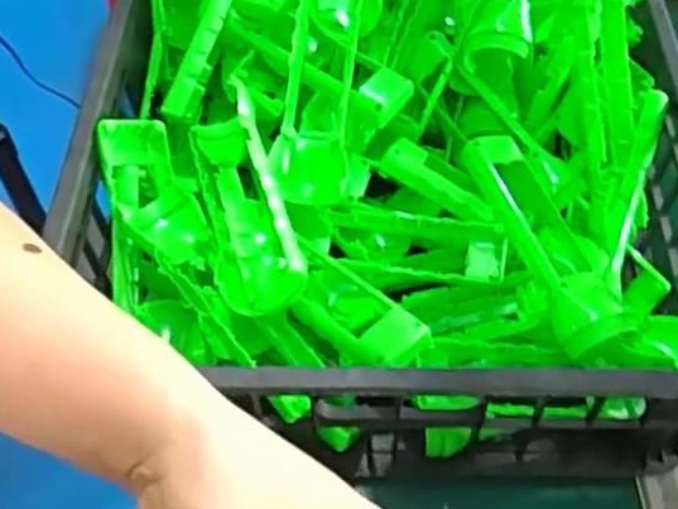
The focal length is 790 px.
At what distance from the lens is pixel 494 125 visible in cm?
56.0

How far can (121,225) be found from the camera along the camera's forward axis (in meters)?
0.47

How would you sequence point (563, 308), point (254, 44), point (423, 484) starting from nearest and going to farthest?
point (563, 308) → point (423, 484) → point (254, 44)

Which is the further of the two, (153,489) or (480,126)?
(480,126)

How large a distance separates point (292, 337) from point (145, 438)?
223 mm

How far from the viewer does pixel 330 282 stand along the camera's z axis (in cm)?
52.2

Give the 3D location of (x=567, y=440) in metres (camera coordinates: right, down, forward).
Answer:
(0.149, 0.121, 0.511)

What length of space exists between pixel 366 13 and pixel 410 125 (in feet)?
0.28

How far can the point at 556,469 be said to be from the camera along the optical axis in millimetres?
504

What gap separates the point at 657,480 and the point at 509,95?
282 mm

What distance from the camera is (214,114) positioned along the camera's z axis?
0.63m

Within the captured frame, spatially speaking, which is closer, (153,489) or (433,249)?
(153,489)

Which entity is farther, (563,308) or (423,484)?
(423,484)

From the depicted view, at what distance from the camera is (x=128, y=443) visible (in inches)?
10.72

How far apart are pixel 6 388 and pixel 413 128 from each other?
34.5 centimetres

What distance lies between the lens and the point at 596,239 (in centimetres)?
51.6

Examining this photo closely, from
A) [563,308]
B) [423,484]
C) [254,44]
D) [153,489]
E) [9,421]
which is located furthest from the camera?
[254,44]

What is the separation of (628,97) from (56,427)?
395mm

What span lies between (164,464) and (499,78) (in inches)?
15.23

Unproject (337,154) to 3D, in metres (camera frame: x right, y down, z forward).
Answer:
(-0.001, -0.065, 0.512)

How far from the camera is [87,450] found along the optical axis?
0.931 feet

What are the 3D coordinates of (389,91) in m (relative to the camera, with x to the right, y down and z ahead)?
(0.035, -0.111, 0.533)

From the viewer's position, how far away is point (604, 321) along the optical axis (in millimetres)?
443
